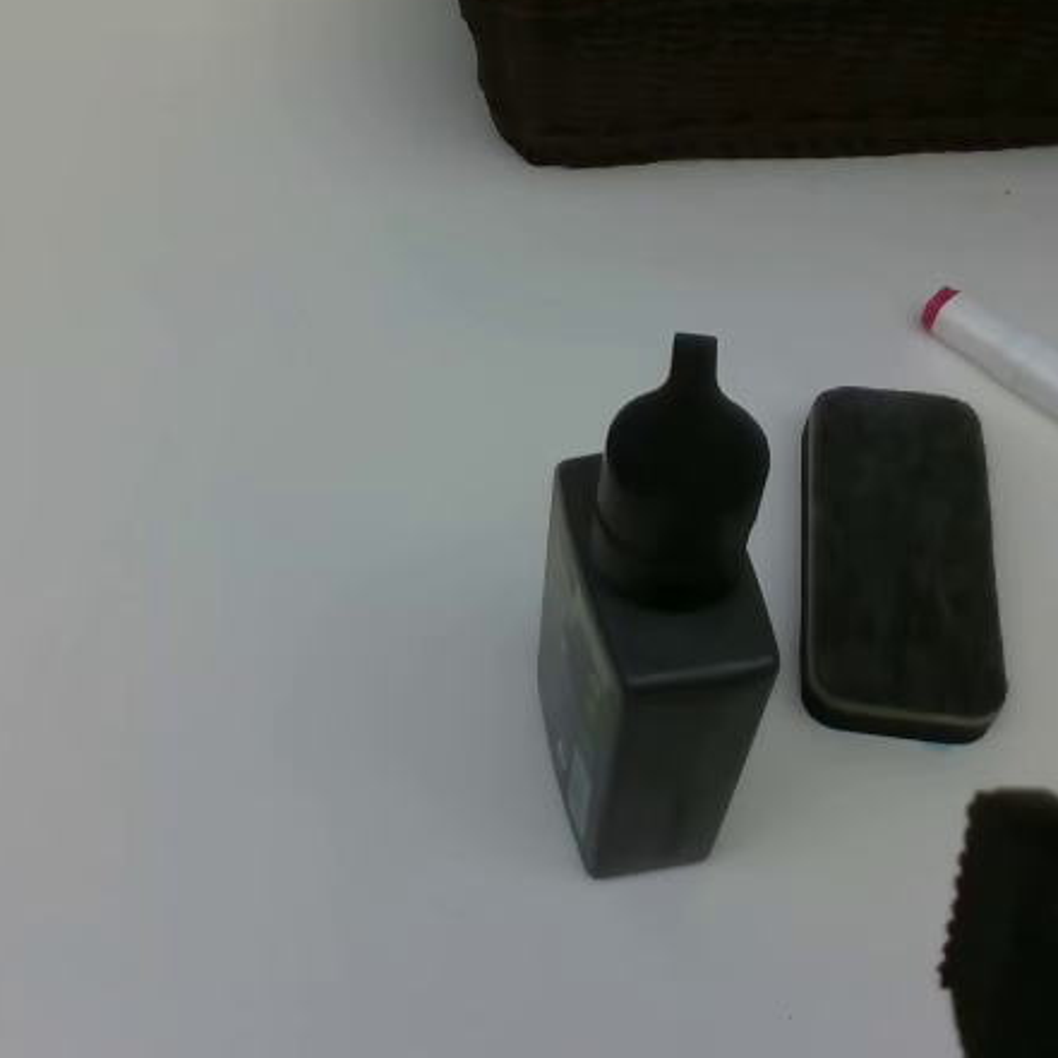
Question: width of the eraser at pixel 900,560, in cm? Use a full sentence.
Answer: Width-wise, the eraser at pixel 900,560 comes in at 5.2cm.

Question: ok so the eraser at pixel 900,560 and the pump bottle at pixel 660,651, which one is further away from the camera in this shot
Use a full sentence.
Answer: Of the pair the eraser at pixel 900,560 and the pump bottle at pixel 660,651, the one farther out is the eraser.

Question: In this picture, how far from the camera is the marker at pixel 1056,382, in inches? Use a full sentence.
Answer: The marker at pixel 1056,382 appears at a camera distance of 17.9in.

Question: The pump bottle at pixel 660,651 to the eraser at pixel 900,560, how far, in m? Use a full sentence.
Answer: The eraser at pixel 900,560 lies at a distance from the pump bottle at pixel 660,651 of about 0.140m.

